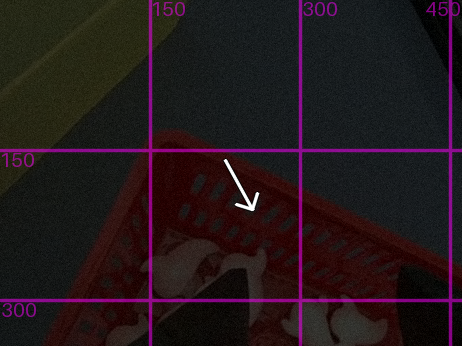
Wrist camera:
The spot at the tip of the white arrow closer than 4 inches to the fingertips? Yes.
